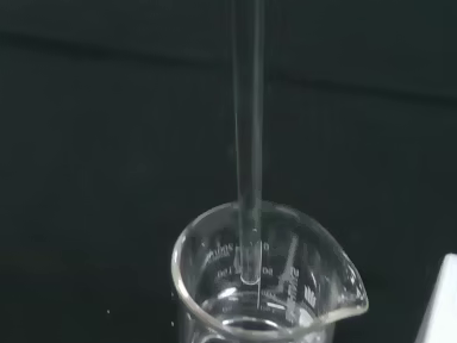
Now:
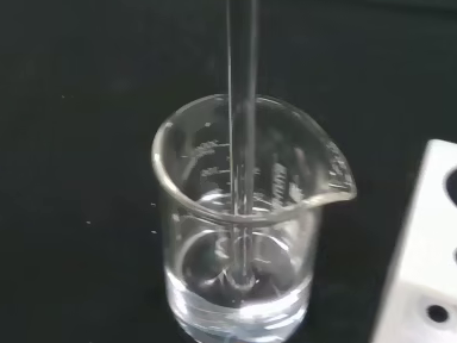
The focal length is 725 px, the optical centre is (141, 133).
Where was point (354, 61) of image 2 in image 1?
[371, 151]
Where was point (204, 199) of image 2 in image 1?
[219, 297]
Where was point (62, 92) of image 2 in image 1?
[84, 175]
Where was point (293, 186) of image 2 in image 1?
[307, 288]
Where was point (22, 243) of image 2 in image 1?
[40, 331]
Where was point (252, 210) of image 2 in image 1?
[266, 308]
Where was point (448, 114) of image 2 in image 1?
out of view
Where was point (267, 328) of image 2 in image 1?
out of view
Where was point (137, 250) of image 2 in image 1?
out of view
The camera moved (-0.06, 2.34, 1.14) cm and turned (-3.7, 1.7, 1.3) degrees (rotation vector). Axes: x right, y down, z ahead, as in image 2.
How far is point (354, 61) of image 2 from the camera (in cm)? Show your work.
In image 1: (371, 151)
Lens distortion: small
Without the rotation = (371, 151) rotated by (3.7, -1.7, -1.3) degrees = (348, 99)
Parallax in y = 99 - 61 = 38 px
Pixels from centre = 99 - 133 = -34 px
Depth = (focal length * move down - pixels from centre * move ahead) / parallax = (725 * 2.34 - (-34) * 1.14) / 38 = (1696.5 - (-38.76)) / 38 = 1735.26 / 38 = 45.7 cm
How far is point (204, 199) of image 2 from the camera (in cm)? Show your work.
In image 1: (219, 297)
Lens distortion: small
Without the rotation = (219, 297) rotated by (3.7, -1.7, -1.3) degrees = (200, 247)
Parallax in y = 247 - 199 = 48 px
Pixels from centre = 247 - 133 = 114 px
Depth = (focal length * move down - pixels from centre * move ahead) / parallax = (725 * 2.34 - 114 * 1.14) / 48 = (1696.5 - 129.96) / 48 = 1566.54 / 48 = 32.6 cm
